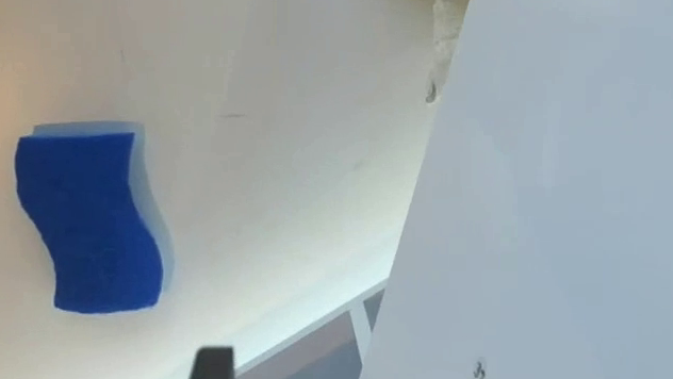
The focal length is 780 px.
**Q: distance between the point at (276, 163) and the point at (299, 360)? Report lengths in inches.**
4.8 in

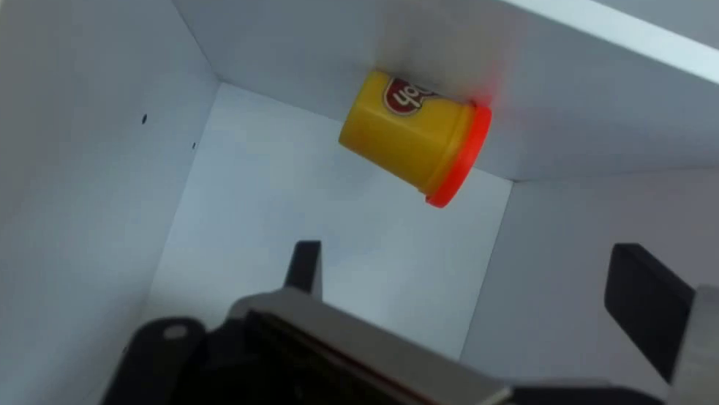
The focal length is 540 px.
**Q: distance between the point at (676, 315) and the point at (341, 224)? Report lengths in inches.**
11.3 in

